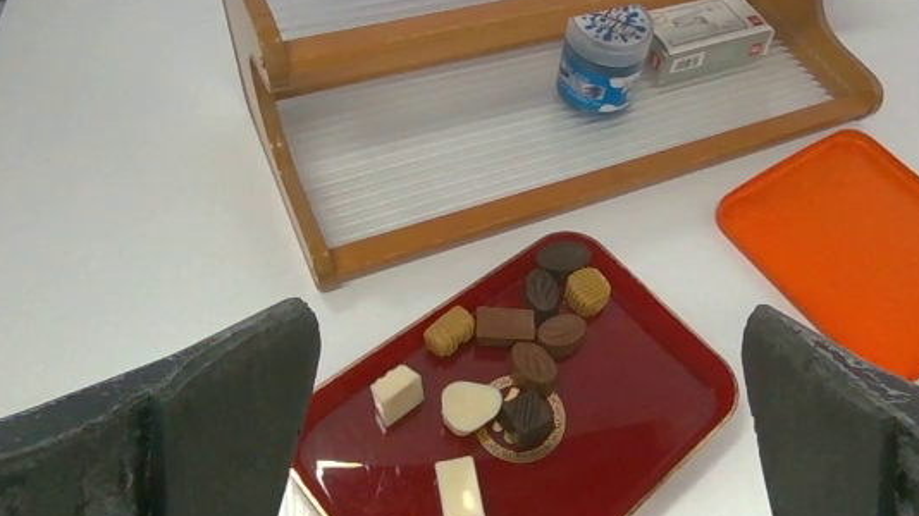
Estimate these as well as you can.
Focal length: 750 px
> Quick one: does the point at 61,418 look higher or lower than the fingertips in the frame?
Lower
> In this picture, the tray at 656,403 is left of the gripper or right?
Right
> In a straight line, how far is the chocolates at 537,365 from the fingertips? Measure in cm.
30.5 cm
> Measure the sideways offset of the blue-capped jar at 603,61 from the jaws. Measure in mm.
36 mm to the right
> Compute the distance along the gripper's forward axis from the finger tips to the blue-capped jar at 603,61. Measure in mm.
360 mm
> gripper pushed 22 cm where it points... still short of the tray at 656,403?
Nope
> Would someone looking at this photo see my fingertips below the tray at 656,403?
Nope
